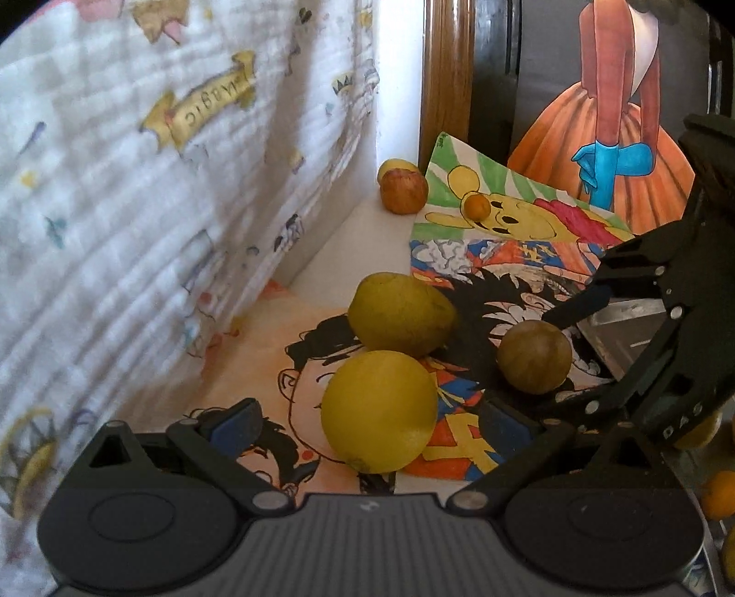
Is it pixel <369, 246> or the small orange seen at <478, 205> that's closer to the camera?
pixel <369, 246>
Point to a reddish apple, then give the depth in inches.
<404, 192>, 16.2 inches
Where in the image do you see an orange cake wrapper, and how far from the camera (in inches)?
No orange cake wrapper in view, so I can't say.
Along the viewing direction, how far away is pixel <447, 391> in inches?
8.1 inches
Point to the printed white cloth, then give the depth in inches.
<138, 184>, 3.4 inches
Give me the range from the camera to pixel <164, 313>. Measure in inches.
4.5 inches
